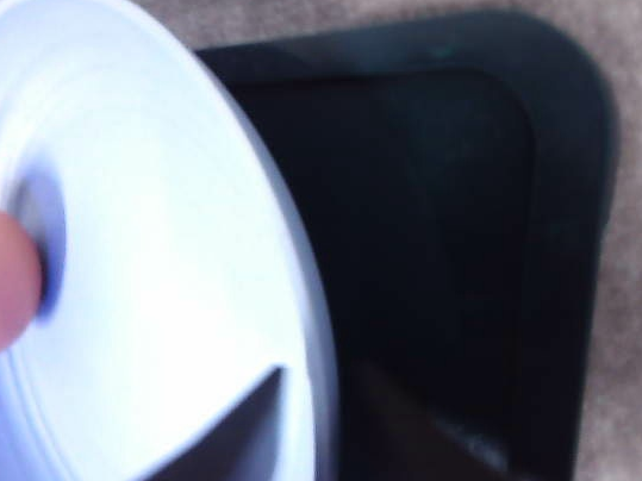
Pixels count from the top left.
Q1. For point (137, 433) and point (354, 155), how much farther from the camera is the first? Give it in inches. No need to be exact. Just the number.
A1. 2

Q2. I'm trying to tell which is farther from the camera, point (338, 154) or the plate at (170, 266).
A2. plate at (170, 266)

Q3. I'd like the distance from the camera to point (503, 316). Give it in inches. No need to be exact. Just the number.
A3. 4

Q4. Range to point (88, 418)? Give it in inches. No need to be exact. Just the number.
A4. 8

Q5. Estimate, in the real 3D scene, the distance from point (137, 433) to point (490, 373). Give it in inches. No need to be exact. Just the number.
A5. 5

